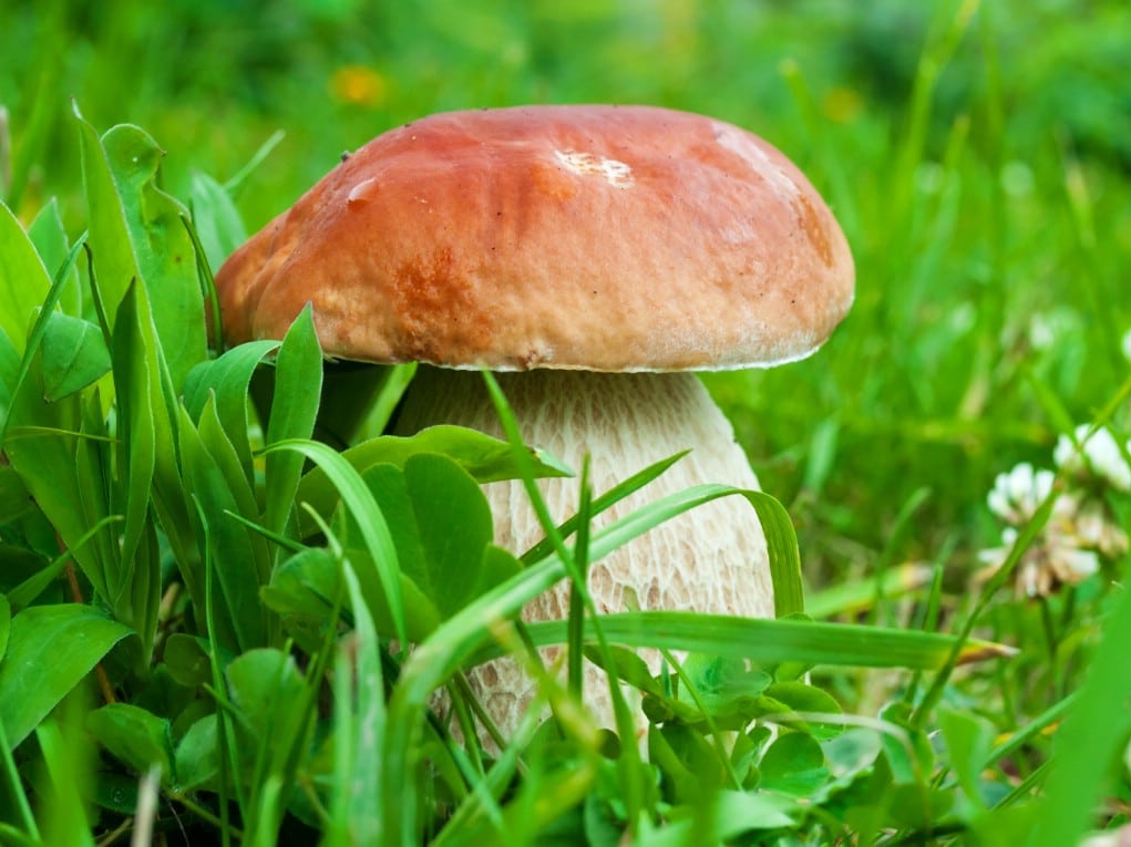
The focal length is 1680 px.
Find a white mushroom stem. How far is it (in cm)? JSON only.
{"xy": [616, 453], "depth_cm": 33.5}
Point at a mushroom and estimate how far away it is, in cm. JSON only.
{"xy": [567, 318], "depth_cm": 29.1}
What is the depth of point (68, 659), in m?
0.272
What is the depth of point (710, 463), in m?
0.346
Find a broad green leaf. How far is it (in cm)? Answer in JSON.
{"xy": [771, 639], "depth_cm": 25.3}
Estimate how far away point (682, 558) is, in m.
0.332
